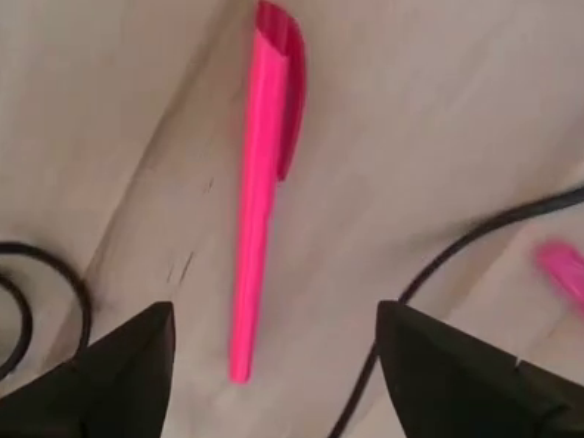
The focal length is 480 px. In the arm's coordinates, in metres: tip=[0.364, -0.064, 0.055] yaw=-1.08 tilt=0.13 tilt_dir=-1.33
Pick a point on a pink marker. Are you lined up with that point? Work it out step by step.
Pink marker: at (263, 180)
Going straight down, the gripper lands at: (244, 234)
Offset right in the image ≈ 0.006 m
Offset up in the image ≈ 0.020 m
Image right, in the arm's axes = (cos(yaw), sin(yaw)) = (cos(-1.08), sin(-1.08)) = (0.471, -0.882)
Image up, in the arm's axes = (-sin(yaw), cos(yaw)) = (0.882, 0.471)
Move = offset right · image right + offset up · image up = 0.006 · (0.471, -0.882) + 0.020 · (0.882, 0.471) = (0.020, 0.004) m
Target = tip + move = (0.364, -0.064) + (0.020, 0.004) = (0.384, -0.060) m
Distance to move = √(0.020² + 0.004²) = 0.02040 m
Lined up (within 0.02 m)? 0.02040 ≥ 0.02, so no
